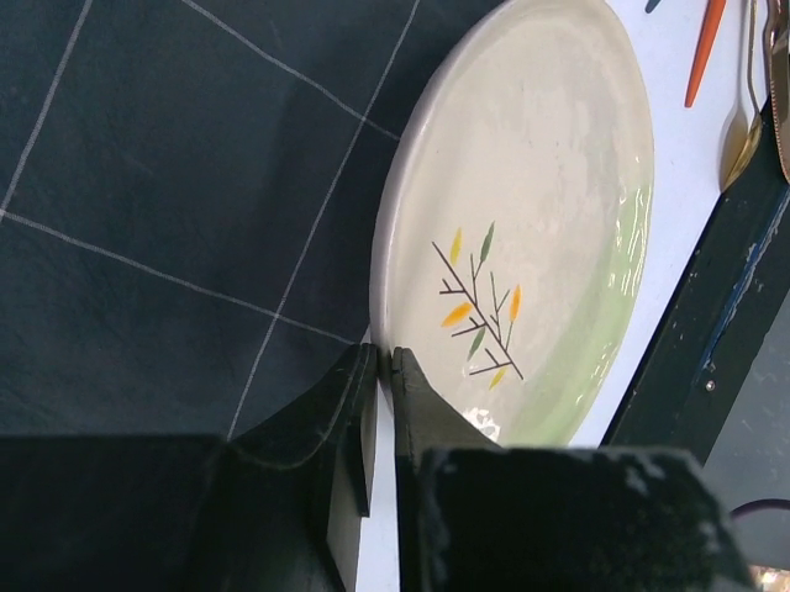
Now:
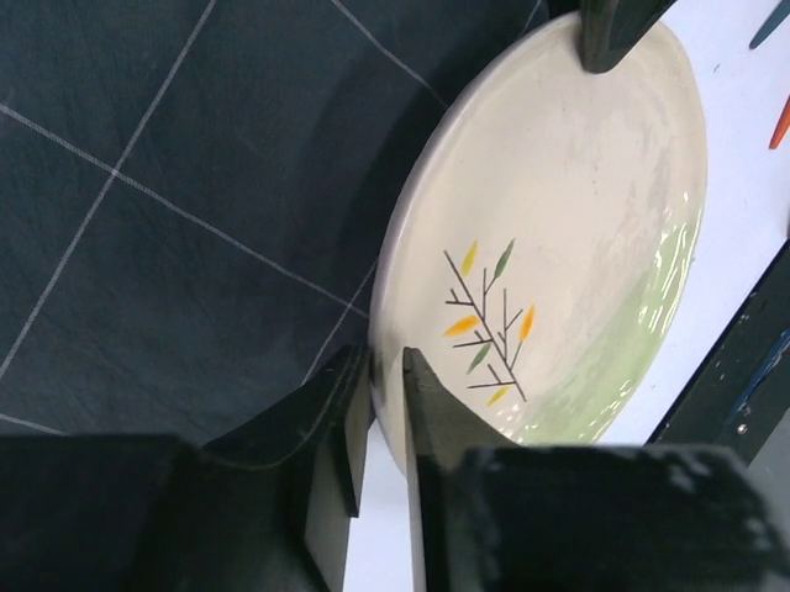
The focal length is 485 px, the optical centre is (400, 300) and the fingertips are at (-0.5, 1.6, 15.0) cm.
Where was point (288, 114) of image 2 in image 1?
[178, 131]
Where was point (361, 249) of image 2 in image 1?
[280, 258]
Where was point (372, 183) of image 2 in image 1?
[279, 191]
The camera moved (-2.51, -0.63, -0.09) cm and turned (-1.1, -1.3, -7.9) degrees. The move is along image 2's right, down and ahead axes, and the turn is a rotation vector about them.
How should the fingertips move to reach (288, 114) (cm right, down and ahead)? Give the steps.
Match in image 1: (178, 131)
Lens distortion: small
Corrected for the turn = (178, 131) rotated by (1.1, 1.3, 7.9) degrees = (215, 94)
Parallax in x = 215 - 288 = -73 px
Pixels from centre = 215 - 400 = -185 px
Depth = (focal length * move right - pixels from centre * move ahead) / parallax = (485 * (-2.51) - (-185) * (-0.09)) / (-73) = (-1217.35 - 16.65) / (-73) = -1234 / (-73) = 16.9 cm
Right of the camera = (x - centre x) * depth / focal length = (288 - 400) * 16.9 / 485 = -3.9 cm
Down from the camera = (y - centre y) * depth / focal length = (114 - 300) * 16.9 / 485 = -6.5 cm
From the fingertips = (right, down, depth) - fingertips = (-3.9, -6.5, 16.9) - (-0.5, 1.6, 15.0) = (-3.4, -8.1, 1.9) cm
Is that point where the fingertips would close? no
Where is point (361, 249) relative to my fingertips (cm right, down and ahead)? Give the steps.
Match in image 1: (280, 258)
Lens distortion: small
Corrected for the turn = (280, 258) rotated by (1.1, 1.3, 7.9) degrees = (299, 234)
Parallax in x = 299 - 361 = -62 px
Pixels from centre = 299 - 400 = -101 px
Depth = (focal length * move right - pixels from centre * move ahead) / parallax = (485 * (-2.51) - (-101) * (-0.09)) / (-62) = (-1217.35 - 9.09) / (-62) = -1226.44 / (-62) = 19.8 cm
Right of the camera = (x - centre x) * depth / focal length = (361 - 400) * 19.8 / 485 = -1.6 cm
Down from the camera = (y - centre y) * depth / focal length = (249 - 300) * 19.8 / 485 = -2.1 cm
From the fingertips = (right, down, depth) - fingertips = (-1.6, -2.1, 19.8) - (-0.5, 1.6, 15.0) = (-1.1, -3.7, 4.8) cm
Is that point where the fingertips would close? no
